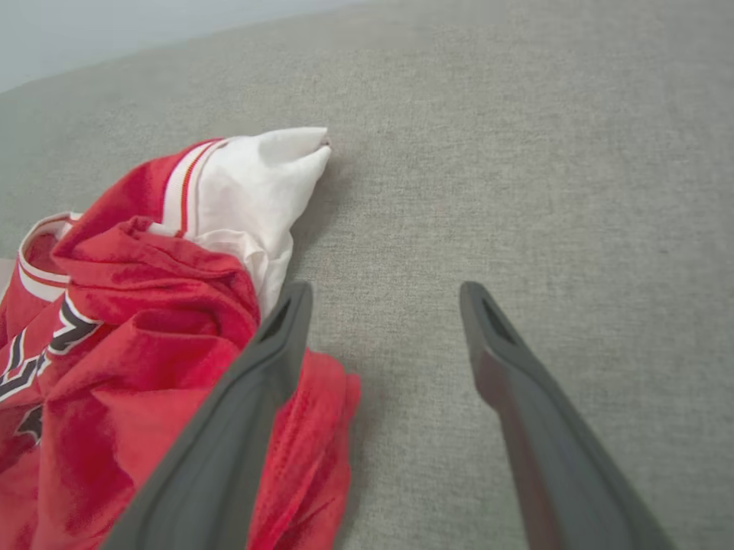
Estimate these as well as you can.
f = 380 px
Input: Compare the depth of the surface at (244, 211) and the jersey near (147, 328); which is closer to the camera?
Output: the jersey near (147, 328)
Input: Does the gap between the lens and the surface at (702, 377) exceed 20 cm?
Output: no
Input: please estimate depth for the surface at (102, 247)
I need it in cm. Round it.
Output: 17 cm
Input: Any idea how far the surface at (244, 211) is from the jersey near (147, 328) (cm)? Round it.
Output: 7 cm
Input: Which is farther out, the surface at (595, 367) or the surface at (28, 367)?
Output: the surface at (28, 367)
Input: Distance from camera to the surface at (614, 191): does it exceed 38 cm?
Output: no
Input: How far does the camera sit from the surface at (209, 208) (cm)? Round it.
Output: 18 cm
